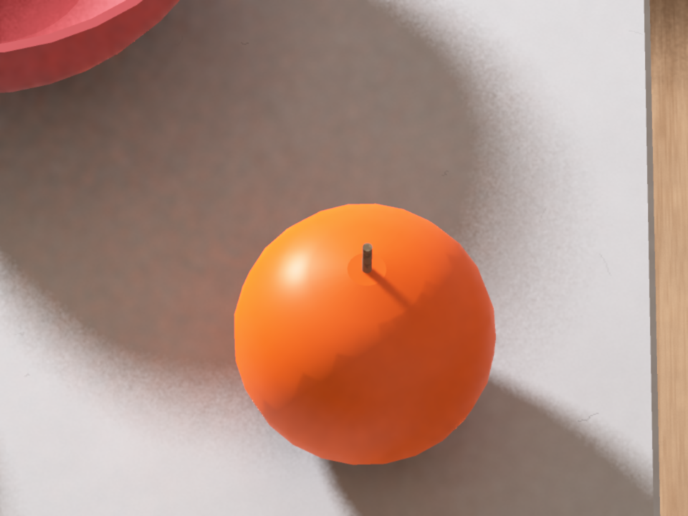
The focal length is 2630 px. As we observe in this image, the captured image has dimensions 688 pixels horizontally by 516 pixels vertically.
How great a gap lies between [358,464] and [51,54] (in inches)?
5.51

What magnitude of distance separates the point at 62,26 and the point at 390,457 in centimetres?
18.2

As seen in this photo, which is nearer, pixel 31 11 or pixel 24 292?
pixel 24 292

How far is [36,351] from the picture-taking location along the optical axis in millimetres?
717

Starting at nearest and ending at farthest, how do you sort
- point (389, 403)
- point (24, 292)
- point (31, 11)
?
point (389, 403) < point (24, 292) < point (31, 11)

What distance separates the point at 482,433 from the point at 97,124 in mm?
148

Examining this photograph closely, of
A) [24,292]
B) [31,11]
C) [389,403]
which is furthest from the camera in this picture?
[31,11]

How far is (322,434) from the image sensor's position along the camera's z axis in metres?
0.663

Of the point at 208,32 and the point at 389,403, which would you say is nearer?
the point at 389,403

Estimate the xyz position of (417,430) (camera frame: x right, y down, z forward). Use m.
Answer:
(0.019, 0.043, 0.664)

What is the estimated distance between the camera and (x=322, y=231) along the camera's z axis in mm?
668

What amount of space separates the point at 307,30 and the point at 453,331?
0.152 meters

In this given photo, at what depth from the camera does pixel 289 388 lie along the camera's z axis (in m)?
0.659

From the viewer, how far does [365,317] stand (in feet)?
2.140

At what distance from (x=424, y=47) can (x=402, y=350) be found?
150 mm

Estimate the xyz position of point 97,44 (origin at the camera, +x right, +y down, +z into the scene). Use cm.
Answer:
(-6.7, -5.8, 71.6)

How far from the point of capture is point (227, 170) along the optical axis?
2.462ft

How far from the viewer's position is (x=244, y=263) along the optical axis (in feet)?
2.406

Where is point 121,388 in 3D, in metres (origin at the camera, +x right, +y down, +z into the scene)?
(-0.060, 0.035, 0.711)

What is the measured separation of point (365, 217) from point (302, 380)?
0.152 feet

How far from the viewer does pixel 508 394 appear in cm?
71.1

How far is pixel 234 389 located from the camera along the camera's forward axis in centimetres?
71.1

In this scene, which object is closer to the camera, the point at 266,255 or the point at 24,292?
the point at 266,255
